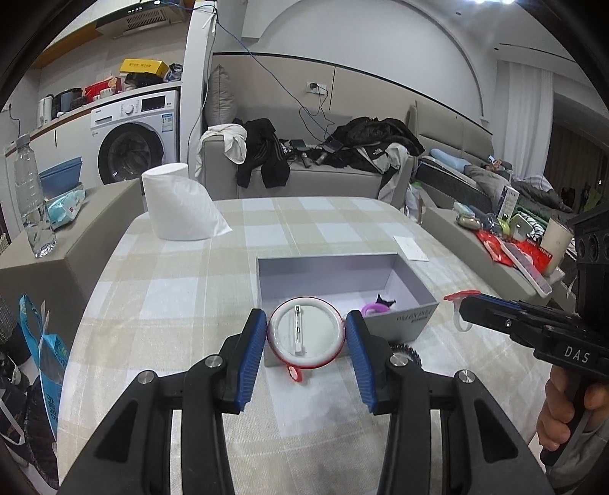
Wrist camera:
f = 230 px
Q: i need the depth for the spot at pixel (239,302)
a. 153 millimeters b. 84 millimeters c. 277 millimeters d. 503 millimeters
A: c
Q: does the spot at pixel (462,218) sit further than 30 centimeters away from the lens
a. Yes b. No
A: a
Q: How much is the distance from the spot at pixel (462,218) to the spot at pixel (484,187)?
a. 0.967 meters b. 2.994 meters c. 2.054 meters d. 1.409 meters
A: d
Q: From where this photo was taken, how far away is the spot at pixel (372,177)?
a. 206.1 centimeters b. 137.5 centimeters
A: b
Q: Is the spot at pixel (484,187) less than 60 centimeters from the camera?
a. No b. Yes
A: a
